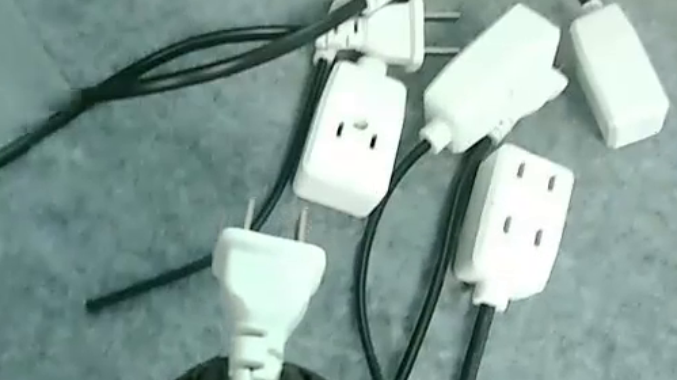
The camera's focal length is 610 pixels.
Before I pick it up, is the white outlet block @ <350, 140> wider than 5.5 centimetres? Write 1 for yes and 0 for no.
0
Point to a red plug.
I can't find the red plug in this picture.
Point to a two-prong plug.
<267, 277>
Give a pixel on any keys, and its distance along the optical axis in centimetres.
I can't find the keys in this picture.
